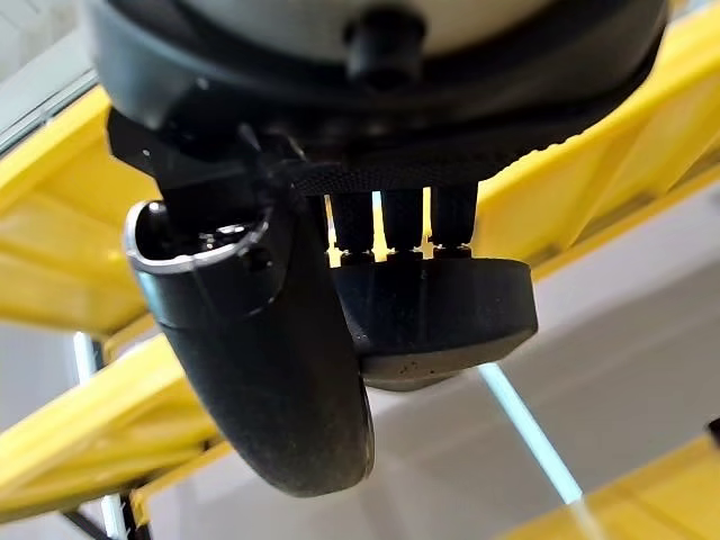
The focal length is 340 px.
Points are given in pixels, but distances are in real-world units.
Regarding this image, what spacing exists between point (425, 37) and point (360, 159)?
0.065 ft

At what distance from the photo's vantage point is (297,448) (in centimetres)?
8.2

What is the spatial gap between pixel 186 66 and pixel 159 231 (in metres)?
0.03

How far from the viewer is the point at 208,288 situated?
0.189 feet

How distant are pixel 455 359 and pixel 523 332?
0.02 metres

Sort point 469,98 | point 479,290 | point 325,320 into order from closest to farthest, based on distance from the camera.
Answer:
point 469,98, point 325,320, point 479,290

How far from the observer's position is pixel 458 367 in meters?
0.10

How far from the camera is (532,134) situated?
0.06m

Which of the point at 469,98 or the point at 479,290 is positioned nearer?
the point at 469,98

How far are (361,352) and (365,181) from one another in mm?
46

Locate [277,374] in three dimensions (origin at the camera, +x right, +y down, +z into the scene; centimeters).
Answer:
(-1.7, 1.9, 6.9)

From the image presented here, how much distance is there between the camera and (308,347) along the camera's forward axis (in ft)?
0.23

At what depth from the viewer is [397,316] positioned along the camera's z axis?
0.316 ft

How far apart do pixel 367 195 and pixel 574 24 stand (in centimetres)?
7.8

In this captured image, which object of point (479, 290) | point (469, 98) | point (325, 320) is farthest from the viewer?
point (479, 290)

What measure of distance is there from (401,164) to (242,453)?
0.252ft

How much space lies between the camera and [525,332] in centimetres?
10.3

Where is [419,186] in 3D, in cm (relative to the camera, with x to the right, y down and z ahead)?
(1.4, -2.2, 7.6)

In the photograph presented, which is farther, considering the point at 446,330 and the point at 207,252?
the point at 446,330

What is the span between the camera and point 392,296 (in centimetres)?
9.9

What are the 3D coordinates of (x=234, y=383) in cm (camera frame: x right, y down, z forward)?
(-2.5, 2.1, 6.9)

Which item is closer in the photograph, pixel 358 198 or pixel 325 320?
pixel 325 320

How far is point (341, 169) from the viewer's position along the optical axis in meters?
0.06
